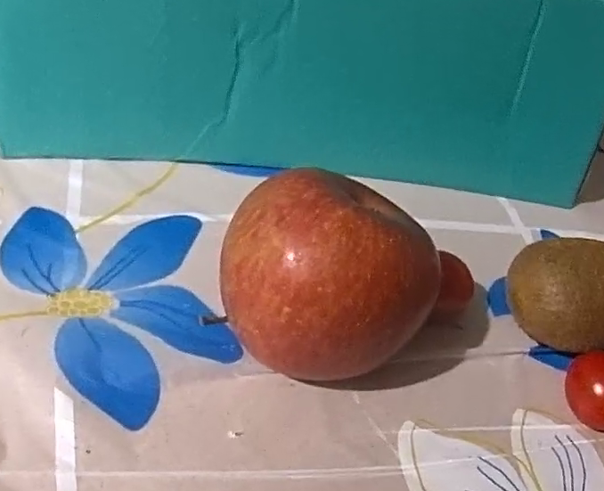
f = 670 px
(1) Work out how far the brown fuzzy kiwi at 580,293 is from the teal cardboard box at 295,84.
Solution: 13.9 cm.
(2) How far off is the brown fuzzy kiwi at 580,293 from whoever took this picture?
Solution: 22.2 cm.
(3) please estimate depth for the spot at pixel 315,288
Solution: 17.2 cm.
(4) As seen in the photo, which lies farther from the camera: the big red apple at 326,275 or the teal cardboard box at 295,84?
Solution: The teal cardboard box.
